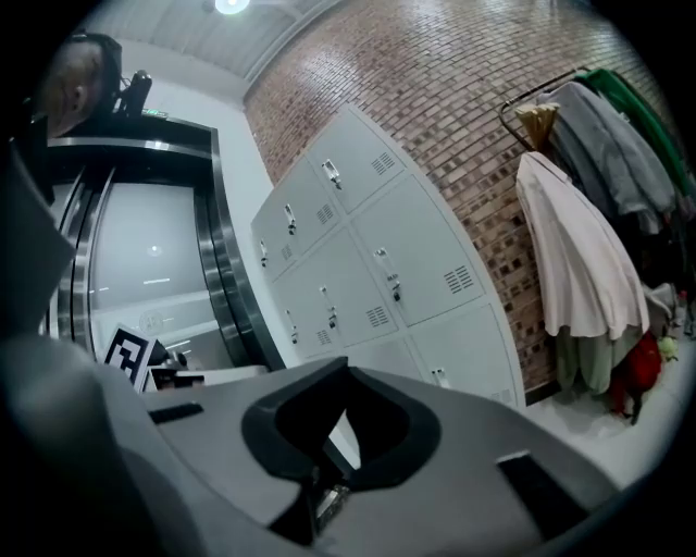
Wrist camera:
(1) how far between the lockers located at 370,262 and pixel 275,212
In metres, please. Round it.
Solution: about 0.60 metres
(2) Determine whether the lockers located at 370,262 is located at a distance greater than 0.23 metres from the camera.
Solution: yes
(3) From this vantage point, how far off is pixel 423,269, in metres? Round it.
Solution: about 0.46 metres
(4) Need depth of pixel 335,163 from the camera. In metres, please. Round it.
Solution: about 0.58 metres
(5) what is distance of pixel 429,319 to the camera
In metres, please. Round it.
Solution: about 0.47 metres
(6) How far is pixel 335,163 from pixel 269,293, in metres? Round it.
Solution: about 0.75 metres
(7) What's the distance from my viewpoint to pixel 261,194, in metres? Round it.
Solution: about 1.27 metres
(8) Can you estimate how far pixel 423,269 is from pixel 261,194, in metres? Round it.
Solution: about 1.46 metres
